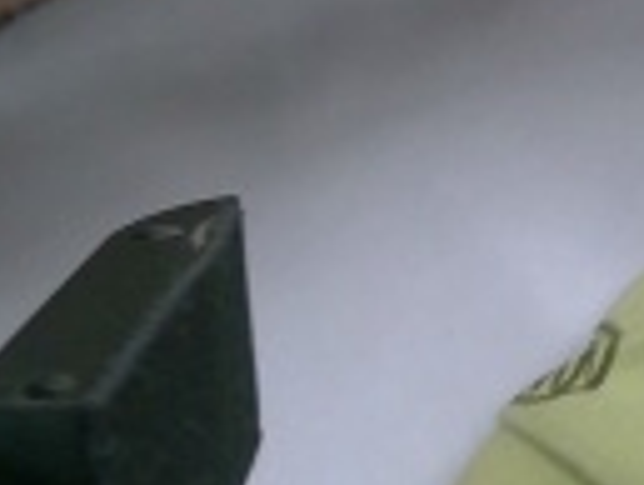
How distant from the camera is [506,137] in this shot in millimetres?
187

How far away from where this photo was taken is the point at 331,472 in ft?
0.515

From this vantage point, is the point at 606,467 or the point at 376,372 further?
the point at 376,372

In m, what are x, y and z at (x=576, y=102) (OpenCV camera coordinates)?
(0.045, -0.025, 0.187)

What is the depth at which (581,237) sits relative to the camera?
16.8 cm

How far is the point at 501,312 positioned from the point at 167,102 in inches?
3.45

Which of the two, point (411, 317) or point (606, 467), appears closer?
point (606, 467)

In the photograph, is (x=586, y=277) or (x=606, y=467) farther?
(x=586, y=277)

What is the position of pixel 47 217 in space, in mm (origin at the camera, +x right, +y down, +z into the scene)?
(-49, -4, 209)

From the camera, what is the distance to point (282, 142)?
203 millimetres

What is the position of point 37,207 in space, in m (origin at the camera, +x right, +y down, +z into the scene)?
(-0.051, -0.006, 0.211)

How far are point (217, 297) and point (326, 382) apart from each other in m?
0.074

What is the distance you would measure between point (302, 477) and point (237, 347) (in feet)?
0.207

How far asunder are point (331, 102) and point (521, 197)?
46mm

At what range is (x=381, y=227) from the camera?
18.3cm

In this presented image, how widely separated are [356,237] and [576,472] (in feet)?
0.200

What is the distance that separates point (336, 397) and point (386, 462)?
15mm

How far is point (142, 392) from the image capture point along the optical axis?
7.9 centimetres

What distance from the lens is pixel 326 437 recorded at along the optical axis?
161mm

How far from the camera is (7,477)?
0.075m

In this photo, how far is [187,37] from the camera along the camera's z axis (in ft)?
0.757
